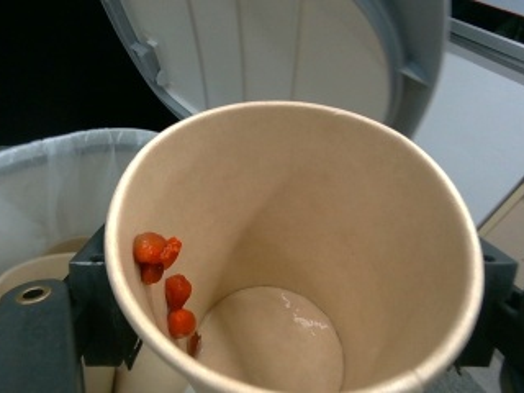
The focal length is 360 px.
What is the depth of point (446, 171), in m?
1.35
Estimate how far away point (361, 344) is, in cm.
11.5
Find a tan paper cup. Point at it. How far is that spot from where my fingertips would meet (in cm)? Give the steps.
Where the fingertips would meet: at (271, 217), depth ≈ 11.2 cm
Tan paper cup: at (290, 246), depth ≈ 14.8 cm
Ahead = object depth - fingertip depth = 14.8 - 11.2 = 3.6 cm
Right of the fingertips ≈ 1.1 cm
Down from the fingertips ≈ 1.4 cm
Total distance = √(ahead² + right² + down²) = √(3.6² + 1.1² + 1.4²) = 4.0 cm
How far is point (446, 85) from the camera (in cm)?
130.8
